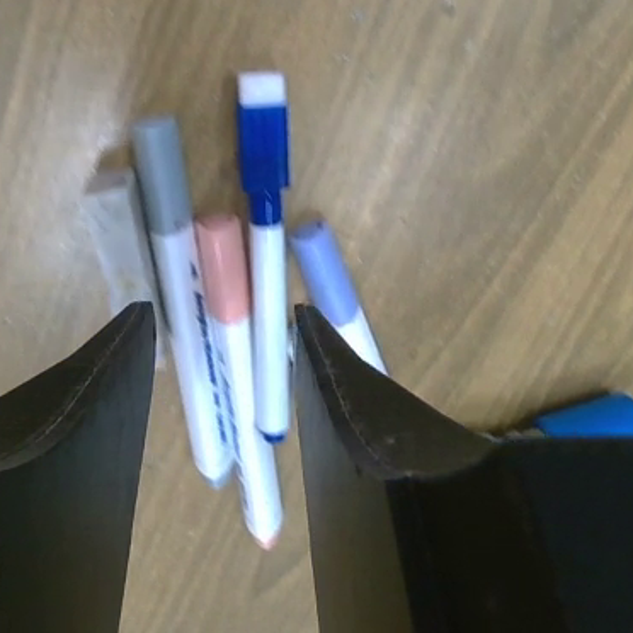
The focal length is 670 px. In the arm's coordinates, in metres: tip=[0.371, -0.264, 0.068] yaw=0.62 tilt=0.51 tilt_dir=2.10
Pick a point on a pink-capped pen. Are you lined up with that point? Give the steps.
Pink-capped pen: pixel (222, 285)
Spot straight below the gripper: (221, 252)
Offset right in the image ≈ -0.001 m
Offset up in the image ≈ -0.009 m
Image right, in the arm's axes = (cos(yaw), sin(yaw)) = (cos(0.62), sin(0.62)) = (0.814, 0.581)
Image up, in the arm's axes = (-sin(yaw), cos(yaw)) = (-0.581, 0.814)
Move = offset right × image right + offset up × image up = -0.001 × (0.814, 0.581) + (-0.009) × (-0.581, 0.814) = (0.004, -0.008) m
New position = tip + move = (0.371, -0.264) + (0.004, -0.008) = (0.375, -0.272) m
Distance to move = √(0.004² + (-0.008)²) = 0.009 m
Lined up (within 0.02 m)? 0.009 < 0.02, so yes
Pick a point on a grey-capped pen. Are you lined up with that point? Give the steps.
Grey-capped pen: pixel (162, 182)
Spot straight below the gripper: (221, 252)
Offset right in the image ≈ -0.014 m
Offset up in the image ≈ 0.021 m
Image right, in the arm's axes = (cos(yaw), sin(yaw)) = (cos(0.62), sin(0.62)) = (0.814, 0.581)
Image up, in the arm's axes = (-sin(yaw), cos(yaw)) = (-0.581, 0.814)
Move = offset right × image right + offset up × image up = -0.014 × (0.814, 0.581) + 0.021 × (-0.581, 0.814) = (-0.024, 0.009) m
New position = tip + move = (0.371, -0.264) + (-0.024, 0.009) = (0.347, -0.255) m
Distance to move = √((-0.024)² + 0.009²) = 0.026 m
Lined up (within 0.02 m)? 0.026 ≥ 0.02, so no
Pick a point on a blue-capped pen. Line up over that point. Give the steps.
Blue-capped pen: pixel (262, 140)
Spot straight below the gripper: (221, 252)
Offset right in the image ≈ 0.011 m
Offset up in the image ≈ 0.033 m
Image right, in the arm's axes = (cos(yaw), sin(yaw)) = (cos(0.62), sin(0.62)) = (0.814, 0.581)
Image up, in the arm's axes = (-sin(yaw), cos(yaw)) = (-0.581, 0.814)
Move = offset right × image right + offset up × image up = 0.011 × (0.814, 0.581) + 0.033 × (-0.581, 0.814) = (-0.010, 0.033) m
New position = tip + move = (0.371, -0.264) + (-0.010, 0.033) = (0.361, -0.231) m
Distance to move = √((-0.010)² + 0.033²) = 0.034 m
Lined up before the move (within 0.02 m)? 0.034 ≥ 0.02, so no
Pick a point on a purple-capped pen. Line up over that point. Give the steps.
Purple-capped pen: pixel (322, 273)
Spot straight below the gripper: (221, 252)
Offset right in the image ≈ 0.028 m
Offset up in the image ≈ -0.007 m
Image right, in the arm's axes = (cos(yaw), sin(yaw)) = (cos(0.62), sin(0.62)) = (0.814, 0.581)
Image up, in the arm's axes = (-sin(yaw), cos(yaw)) = (-0.581, 0.814)
Move = offset right × image right + offset up × image up = 0.028 × (0.814, 0.581) + (-0.007) × (-0.581, 0.814) = (0.027, 0.011) m
New position = tip + move = (0.371, -0.264) + (0.027, 0.011) = (0.398, -0.253) m
Distance to move = √(0.027² + 0.011²) = 0.029 m
Lined up before the move (within 0.02 m)? 0.029 ≥ 0.02, so no
